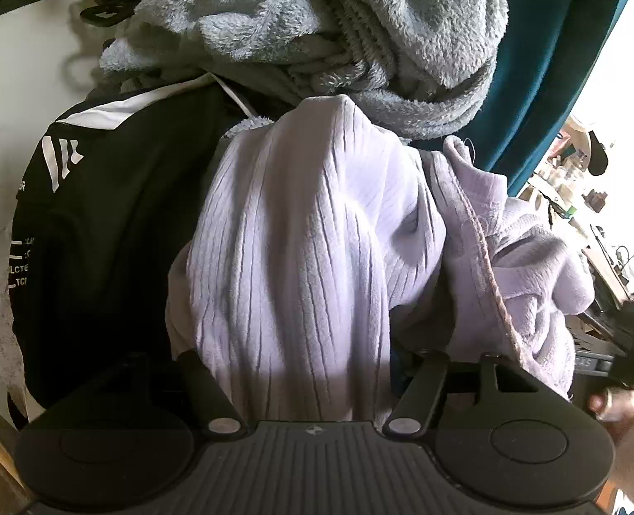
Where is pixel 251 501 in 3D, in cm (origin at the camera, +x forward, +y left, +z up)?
(3.9, 1.1, -4.2)

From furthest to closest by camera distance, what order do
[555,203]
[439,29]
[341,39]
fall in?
[555,203] → [341,39] → [439,29]

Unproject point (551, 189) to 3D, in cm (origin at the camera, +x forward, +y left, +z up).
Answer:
(50.7, -50.2, 14.7)

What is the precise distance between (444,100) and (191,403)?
229 millimetres

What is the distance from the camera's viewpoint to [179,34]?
0.554 ft

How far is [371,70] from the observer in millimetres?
182

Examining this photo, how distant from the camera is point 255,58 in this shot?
196mm

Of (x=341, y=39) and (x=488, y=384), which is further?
(x=341, y=39)

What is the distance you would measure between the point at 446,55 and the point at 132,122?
0.813 ft

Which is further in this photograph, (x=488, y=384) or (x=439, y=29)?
(x=439, y=29)

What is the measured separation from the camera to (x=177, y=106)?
230 mm

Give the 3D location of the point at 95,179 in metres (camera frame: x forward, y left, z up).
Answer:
(0.182, 0.166, 0.060)

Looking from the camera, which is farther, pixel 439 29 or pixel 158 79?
pixel 158 79

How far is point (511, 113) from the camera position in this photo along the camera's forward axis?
25.7 centimetres

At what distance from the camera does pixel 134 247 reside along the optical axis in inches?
7.66

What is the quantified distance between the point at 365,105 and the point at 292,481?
0.23 meters

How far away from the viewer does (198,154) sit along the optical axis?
0.751 ft

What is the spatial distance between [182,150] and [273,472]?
0.24 meters

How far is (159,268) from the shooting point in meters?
0.20

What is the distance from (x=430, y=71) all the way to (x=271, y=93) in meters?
0.14

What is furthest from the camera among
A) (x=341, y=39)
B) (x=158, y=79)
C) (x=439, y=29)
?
(x=158, y=79)

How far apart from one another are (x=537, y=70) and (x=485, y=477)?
13.75 inches

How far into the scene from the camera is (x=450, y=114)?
18.7cm
